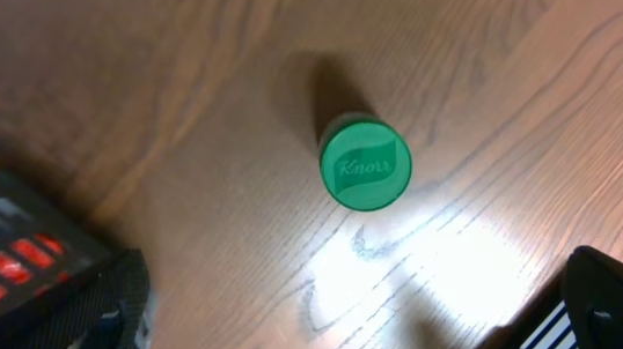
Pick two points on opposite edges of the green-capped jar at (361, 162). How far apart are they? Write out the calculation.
True size ≈ 6.5 cm
Edges: (320, 162), (411, 162)
Apparent size = 411 − 320 = 91 px
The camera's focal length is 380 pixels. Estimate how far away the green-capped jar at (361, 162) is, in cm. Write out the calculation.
Distance from the camera = focal length × true size / apparent size = 380 × 6.5 / 91 = 27.1 cm
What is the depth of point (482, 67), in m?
0.353
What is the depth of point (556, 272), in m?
0.401
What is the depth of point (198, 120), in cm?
33.2
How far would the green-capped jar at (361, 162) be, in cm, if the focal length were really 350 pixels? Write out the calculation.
Distance from the camera = focal length × true size / apparent size = 350 × 6.5 / 91 = 25.0 cm
